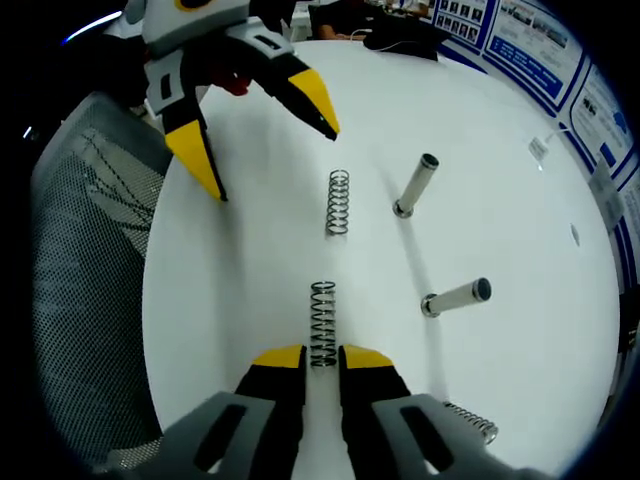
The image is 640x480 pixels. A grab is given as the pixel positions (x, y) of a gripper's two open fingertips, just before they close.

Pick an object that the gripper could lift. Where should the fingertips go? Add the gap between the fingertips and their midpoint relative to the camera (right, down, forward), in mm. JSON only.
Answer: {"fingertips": [[395, 181], [432, 198]], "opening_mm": 28, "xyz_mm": [62, -39, 131]}

